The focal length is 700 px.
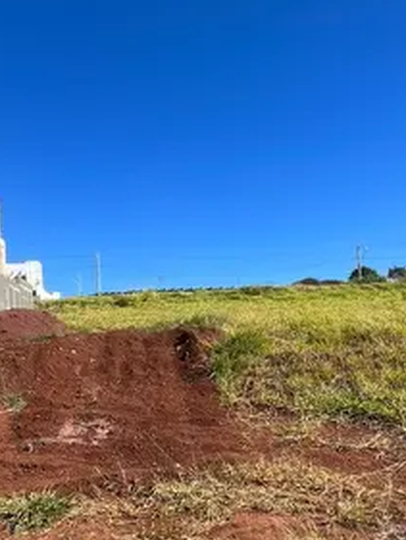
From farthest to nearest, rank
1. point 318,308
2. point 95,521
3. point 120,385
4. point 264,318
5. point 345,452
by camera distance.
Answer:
point 318,308 → point 264,318 → point 120,385 → point 345,452 → point 95,521

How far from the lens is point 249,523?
15.3ft

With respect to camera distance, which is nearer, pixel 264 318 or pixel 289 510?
pixel 289 510

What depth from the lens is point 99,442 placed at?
7.13 meters

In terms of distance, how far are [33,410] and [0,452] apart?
1855 mm

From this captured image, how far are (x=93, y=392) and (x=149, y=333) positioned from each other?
150 inches

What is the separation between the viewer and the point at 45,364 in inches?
436

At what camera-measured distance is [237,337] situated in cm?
1139

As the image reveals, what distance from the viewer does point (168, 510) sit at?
4918mm

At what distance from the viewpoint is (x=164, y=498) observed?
5193 millimetres

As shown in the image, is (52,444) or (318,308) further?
(318,308)

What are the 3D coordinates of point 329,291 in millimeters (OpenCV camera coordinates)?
(5611, 1076, 32231)

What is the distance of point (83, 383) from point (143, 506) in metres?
5.49

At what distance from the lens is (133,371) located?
10.9 metres

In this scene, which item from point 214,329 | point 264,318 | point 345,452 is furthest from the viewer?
point 264,318

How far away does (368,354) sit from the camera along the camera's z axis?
10.6 m

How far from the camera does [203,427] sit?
25.1 ft

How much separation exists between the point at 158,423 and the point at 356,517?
11.3ft

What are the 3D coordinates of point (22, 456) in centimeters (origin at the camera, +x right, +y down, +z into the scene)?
(-177, 183, 657)

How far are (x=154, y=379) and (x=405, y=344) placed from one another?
12.7 ft

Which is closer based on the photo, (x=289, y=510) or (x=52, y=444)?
(x=289, y=510)

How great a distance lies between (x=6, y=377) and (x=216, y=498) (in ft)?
20.3

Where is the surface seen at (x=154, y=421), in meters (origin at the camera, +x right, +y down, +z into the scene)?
(-0.56, 1.77, 7.94)
